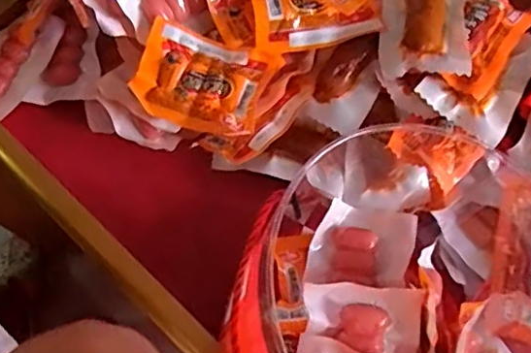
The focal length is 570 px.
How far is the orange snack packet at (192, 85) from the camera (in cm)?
39.8
